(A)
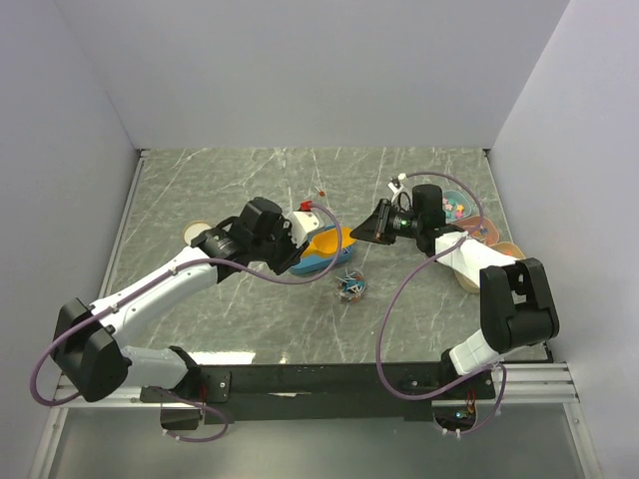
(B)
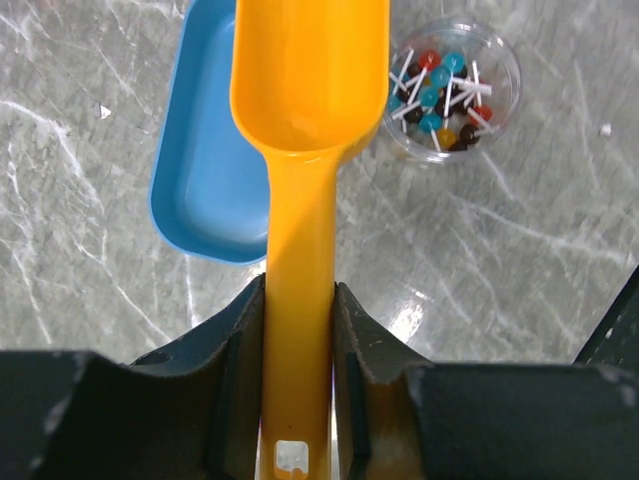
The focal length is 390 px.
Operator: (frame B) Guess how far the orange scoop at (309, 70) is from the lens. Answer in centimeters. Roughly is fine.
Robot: 16 centimetres
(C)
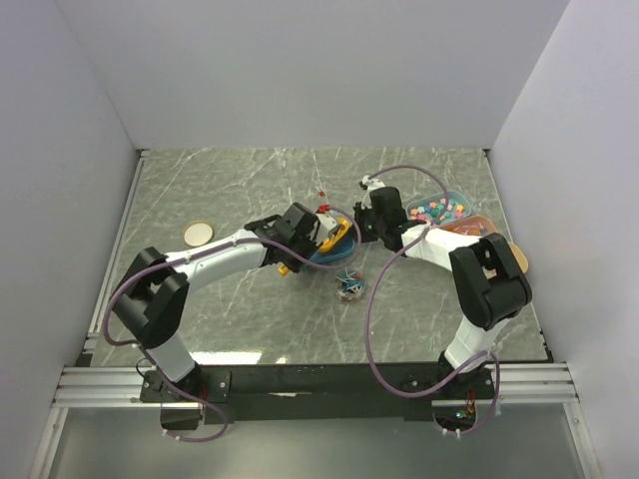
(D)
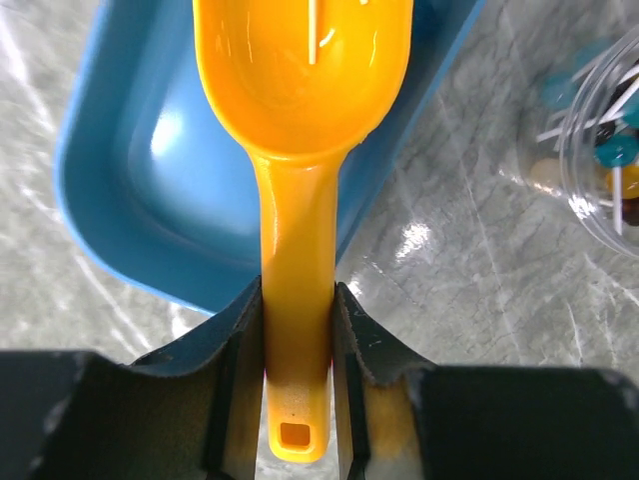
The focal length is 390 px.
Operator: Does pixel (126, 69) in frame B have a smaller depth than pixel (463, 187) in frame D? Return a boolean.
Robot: false
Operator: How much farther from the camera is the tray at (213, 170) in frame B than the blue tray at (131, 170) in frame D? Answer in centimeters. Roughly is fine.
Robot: 10 centimetres
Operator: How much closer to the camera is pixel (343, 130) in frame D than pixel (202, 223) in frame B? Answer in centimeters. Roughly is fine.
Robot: 20 centimetres
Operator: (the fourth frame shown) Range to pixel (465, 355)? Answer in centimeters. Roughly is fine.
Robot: 21 centimetres
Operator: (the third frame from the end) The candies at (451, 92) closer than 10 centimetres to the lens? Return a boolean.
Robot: false
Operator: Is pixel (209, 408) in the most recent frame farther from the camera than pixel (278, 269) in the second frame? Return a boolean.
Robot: false
